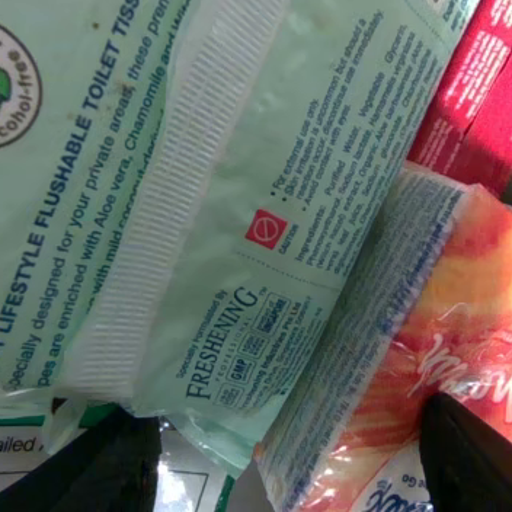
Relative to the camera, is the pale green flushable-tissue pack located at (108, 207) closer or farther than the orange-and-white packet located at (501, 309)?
closer
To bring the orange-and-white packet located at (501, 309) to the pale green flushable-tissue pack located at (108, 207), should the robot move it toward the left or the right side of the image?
left
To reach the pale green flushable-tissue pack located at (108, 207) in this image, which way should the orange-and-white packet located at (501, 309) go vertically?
up
